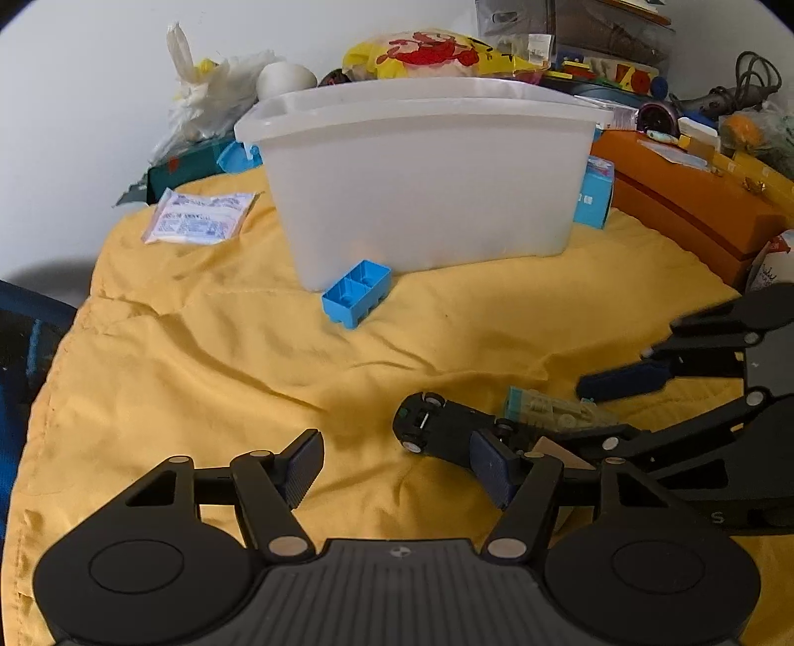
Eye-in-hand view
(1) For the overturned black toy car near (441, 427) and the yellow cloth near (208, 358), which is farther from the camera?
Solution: The yellow cloth.
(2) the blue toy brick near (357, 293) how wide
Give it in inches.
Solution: 1.2 in.
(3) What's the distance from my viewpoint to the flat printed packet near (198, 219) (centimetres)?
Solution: 33.9 cm.
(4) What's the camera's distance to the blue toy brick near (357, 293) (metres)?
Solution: 0.247 m.
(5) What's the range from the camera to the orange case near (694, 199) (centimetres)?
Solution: 26.7 cm.
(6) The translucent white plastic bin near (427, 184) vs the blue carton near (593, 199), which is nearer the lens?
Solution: The translucent white plastic bin.
